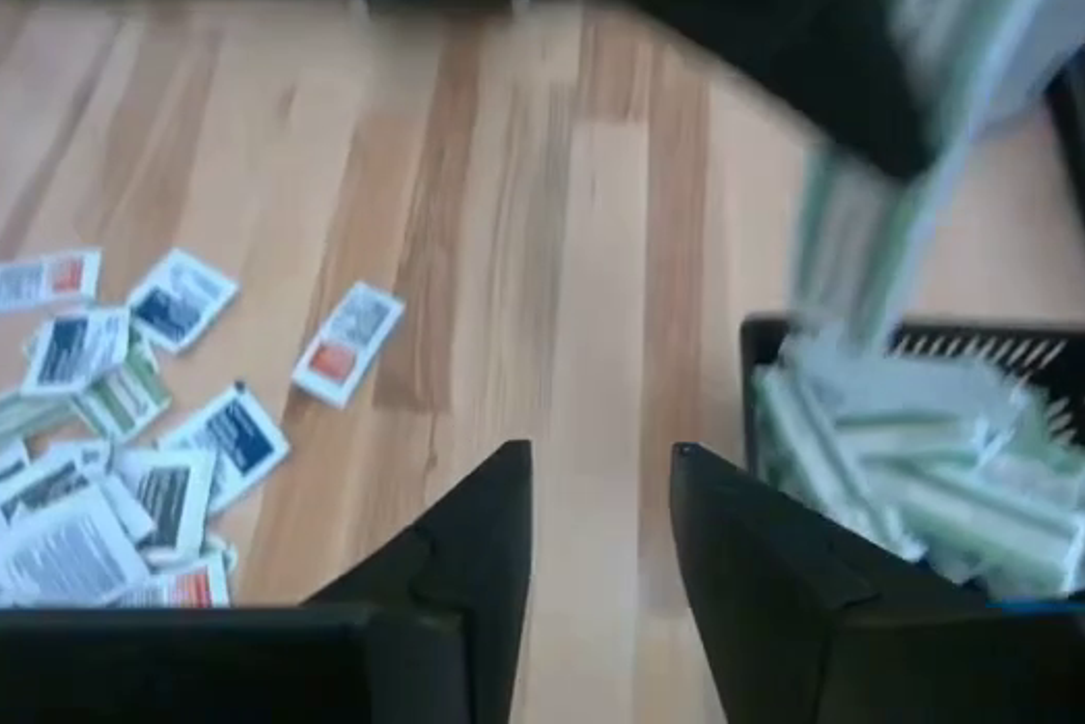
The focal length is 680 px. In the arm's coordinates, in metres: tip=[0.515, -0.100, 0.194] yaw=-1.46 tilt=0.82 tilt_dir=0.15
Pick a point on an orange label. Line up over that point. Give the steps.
Orange label: at (337, 357)
Going straight down, the gripper lands at: (583, 601)
Error right in the picture ≈ -0.121 m
Error up in the picture ≈ 0.115 m
Picture right, in the arm's axes = (cos(yaw), sin(yaw)) = (cos(-1.46), sin(-1.46)) = (0.111, -0.994)
Picture up, in the arm's axes = (-sin(yaw), cos(yaw)) = (0.994, 0.111)
Move = error right × picture right + error up × picture up = -0.121 × (0.111, -0.994) + 0.115 × (0.994, 0.111) = (0.101, 0.133) m
New position = tip + move = (0.515, -0.100) + (0.101, 0.133) = (0.616, 0.033) m
Distance to move = √(0.101² + 0.133²) = 0.167 m
Lined up before moving (within 0.02 m)? 0.167 ≥ 0.02, so no
